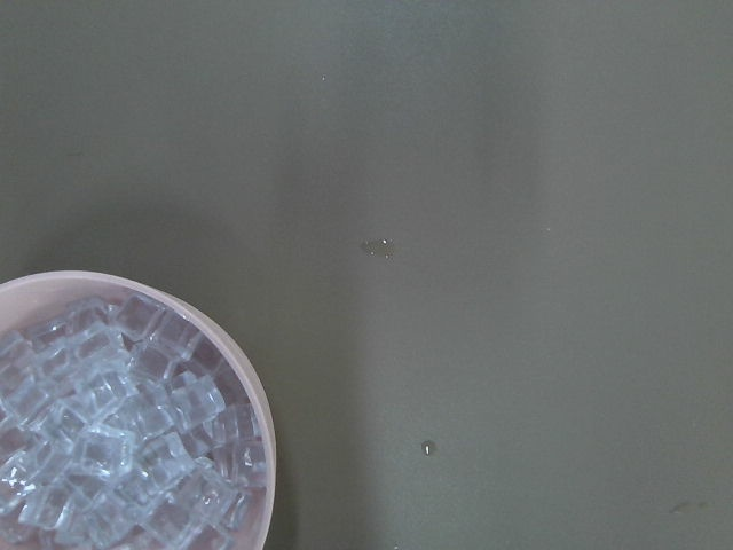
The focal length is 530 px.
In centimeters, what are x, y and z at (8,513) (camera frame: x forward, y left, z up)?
(29.8, 20.4, -13.6)

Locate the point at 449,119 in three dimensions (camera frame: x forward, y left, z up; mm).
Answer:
(344, -53, 100)

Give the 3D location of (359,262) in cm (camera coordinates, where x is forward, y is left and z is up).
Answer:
(34.9, 0.6, 0.7)

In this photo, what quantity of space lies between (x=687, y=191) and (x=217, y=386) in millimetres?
313

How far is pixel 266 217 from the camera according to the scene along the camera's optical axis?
1.155 feet

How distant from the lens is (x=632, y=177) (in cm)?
33.8

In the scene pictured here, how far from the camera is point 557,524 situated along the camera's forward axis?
1.128 ft

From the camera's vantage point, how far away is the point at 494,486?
1.135 ft

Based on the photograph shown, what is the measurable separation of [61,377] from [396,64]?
0.278 m

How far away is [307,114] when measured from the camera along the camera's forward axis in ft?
1.147

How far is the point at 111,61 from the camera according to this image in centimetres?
35.6

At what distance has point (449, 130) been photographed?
34.5 cm

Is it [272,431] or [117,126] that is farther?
[117,126]

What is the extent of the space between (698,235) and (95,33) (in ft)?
1.371

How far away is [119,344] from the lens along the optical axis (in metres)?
0.300

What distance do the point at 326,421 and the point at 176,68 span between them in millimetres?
256

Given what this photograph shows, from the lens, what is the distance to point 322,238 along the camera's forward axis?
35.0 centimetres

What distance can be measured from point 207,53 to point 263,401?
0.232 meters

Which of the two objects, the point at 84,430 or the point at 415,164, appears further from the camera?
the point at 415,164

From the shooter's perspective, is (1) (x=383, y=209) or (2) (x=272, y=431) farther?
(1) (x=383, y=209)

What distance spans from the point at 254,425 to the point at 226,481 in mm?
36
